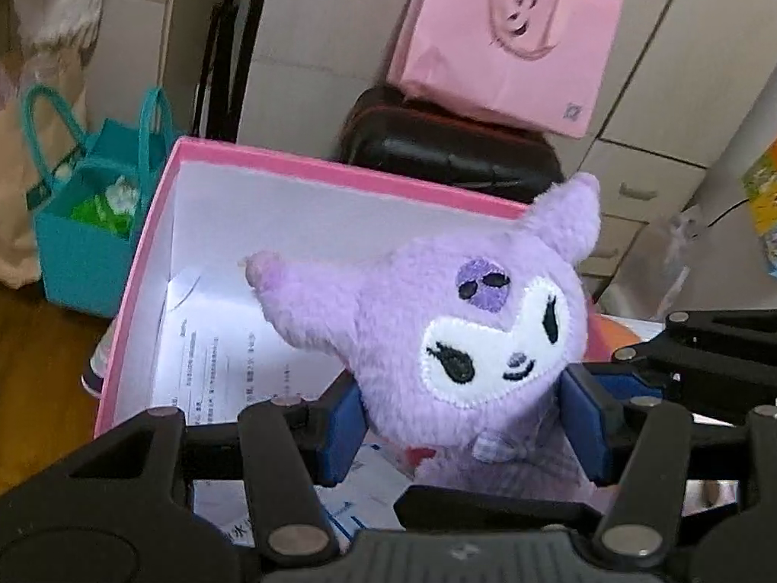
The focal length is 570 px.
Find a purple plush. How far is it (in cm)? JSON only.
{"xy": [456, 334], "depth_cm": 13.2}
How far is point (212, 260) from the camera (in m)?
0.293
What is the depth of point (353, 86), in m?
0.942
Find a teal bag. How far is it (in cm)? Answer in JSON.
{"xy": [84, 262], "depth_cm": 70.1}
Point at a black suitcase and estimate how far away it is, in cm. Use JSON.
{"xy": [410, 138], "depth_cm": 81.8}
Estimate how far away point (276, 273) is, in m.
0.139
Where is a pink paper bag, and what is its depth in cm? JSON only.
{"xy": [503, 38], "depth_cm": 81.1}
